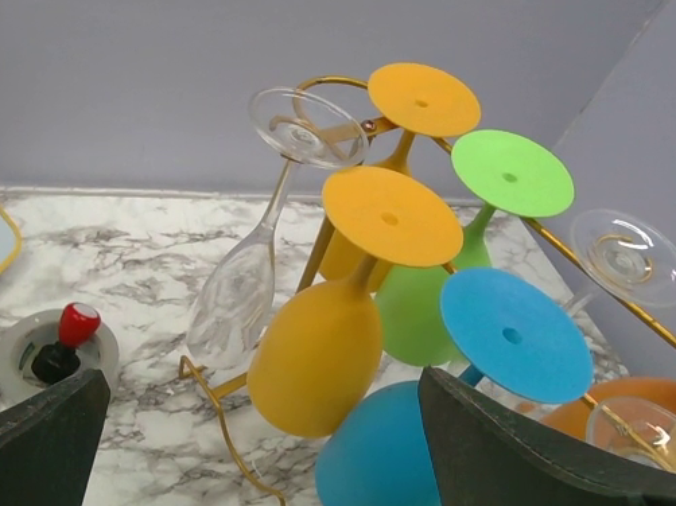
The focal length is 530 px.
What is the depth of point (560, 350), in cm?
23.8
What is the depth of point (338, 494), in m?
0.318
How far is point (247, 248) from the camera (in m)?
0.355
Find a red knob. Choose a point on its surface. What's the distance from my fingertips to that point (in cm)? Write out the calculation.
Where the fingertips would meet: pixel (263, 380), depth ~ 14.9 cm
Red knob: pixel (81, 319), depth ~ 48.5 cm
Forward = object depth - fingertip depth = 48.5 - 14.9 = 33.6 cm
Right of the fingertips ~ -18.3 cm
Down from the fingertips ~ -1.3 cm
Straight-line distance = sqrt(forward**2 + right**2 + down**2) = sqrt(33.6**2 + (-18.3)**2 + (-1.3)**2) = 38.3 cm
